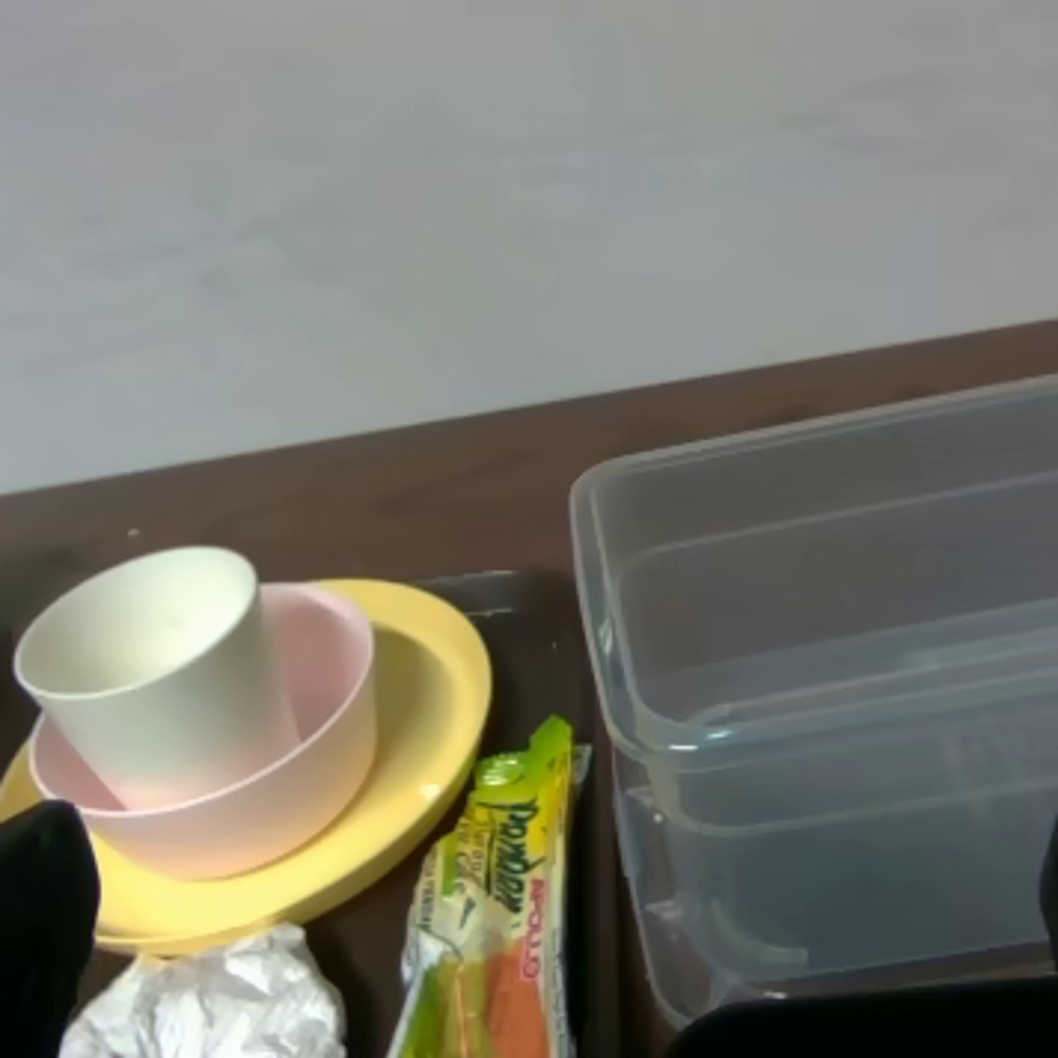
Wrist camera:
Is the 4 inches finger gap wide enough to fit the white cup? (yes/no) yes
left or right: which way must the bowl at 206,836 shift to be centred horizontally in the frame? right
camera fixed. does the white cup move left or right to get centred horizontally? right
